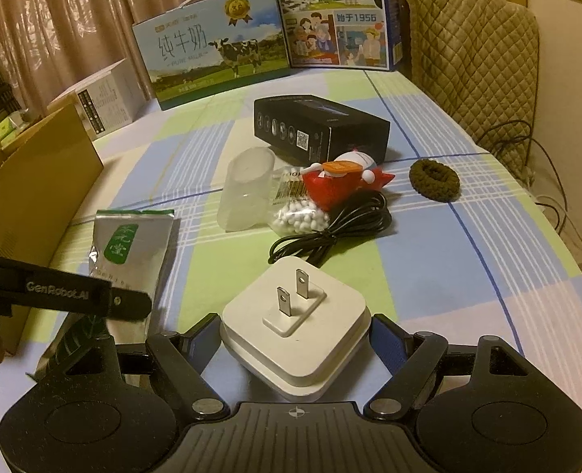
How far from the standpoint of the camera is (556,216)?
0.575 metres

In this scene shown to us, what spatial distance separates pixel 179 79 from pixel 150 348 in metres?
0.576

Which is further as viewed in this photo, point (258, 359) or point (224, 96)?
point (224, 96)

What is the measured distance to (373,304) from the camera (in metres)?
0.185

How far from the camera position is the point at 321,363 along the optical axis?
4.19 inches

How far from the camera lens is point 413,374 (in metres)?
0.068

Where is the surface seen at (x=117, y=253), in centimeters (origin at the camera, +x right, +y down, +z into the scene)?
(-13.5, 1.2, 20.8)

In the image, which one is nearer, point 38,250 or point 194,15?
point 38,250

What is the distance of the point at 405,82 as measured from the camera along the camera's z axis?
0.442 m

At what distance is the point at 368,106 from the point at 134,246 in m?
0.344

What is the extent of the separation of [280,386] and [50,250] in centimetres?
34.2

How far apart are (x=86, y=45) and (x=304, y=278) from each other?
5.829ft

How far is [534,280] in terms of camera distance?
16.5 centimetres

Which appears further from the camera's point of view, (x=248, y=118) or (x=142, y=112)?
(x=142, y=112)

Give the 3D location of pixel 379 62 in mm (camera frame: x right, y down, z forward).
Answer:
(164, -328, 483)

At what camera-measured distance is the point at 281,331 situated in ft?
0.377

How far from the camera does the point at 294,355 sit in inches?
4.30
